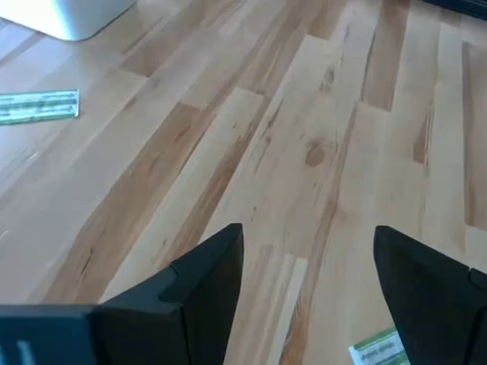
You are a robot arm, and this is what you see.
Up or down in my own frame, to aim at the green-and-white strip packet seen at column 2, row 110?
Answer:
up
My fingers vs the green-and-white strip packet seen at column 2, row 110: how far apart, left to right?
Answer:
left: 10.8 in
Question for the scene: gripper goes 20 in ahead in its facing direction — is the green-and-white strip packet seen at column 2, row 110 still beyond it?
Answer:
no
